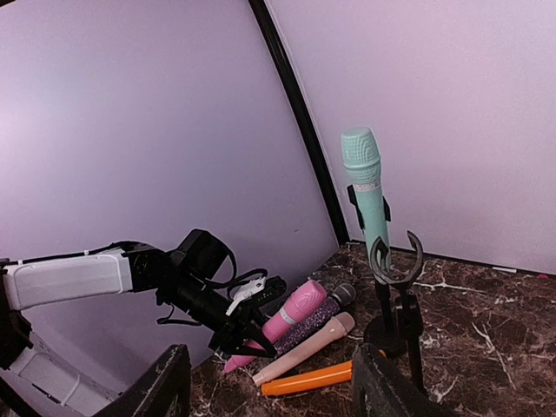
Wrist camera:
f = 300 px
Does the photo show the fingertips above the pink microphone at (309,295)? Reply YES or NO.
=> NO.
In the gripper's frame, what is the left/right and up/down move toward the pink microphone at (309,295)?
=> Right 0.056 m, down 0.204 m.
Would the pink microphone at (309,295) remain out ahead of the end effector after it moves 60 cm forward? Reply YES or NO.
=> NO.
